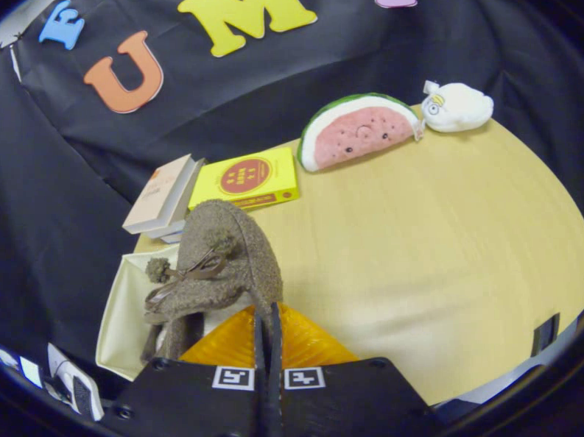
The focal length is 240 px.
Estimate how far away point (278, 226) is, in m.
0.486
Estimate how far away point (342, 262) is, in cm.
36.8
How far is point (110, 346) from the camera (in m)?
0.238
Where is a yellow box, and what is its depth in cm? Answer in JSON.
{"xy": [252, 180], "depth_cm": 55.7}
